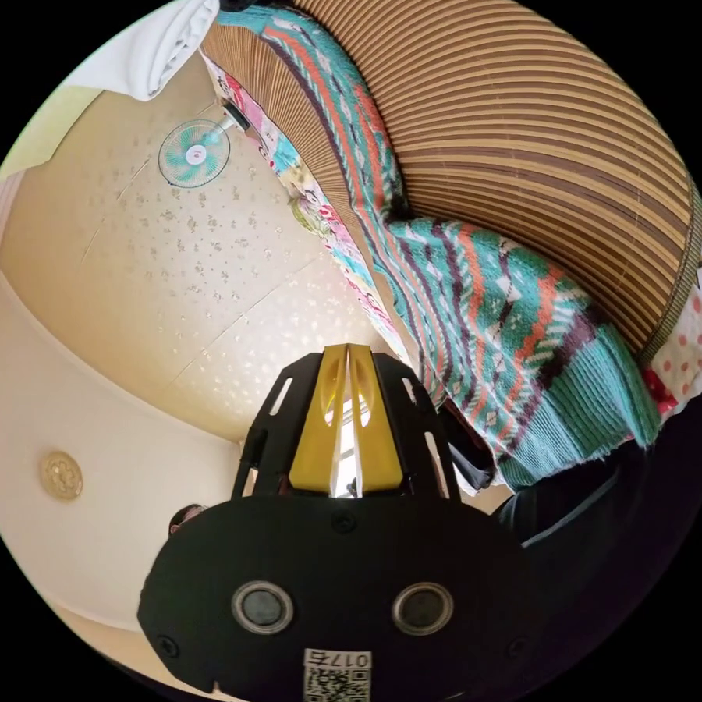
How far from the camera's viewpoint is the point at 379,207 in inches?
9.55

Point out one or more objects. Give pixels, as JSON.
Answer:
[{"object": "sweater", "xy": [476, 283]}, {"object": "mat", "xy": [531, 127]}]

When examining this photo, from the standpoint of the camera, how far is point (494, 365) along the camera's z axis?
0.252m

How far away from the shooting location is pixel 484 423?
379 millimetres

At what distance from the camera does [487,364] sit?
27.0 cm

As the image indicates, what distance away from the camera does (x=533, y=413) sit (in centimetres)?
19.7
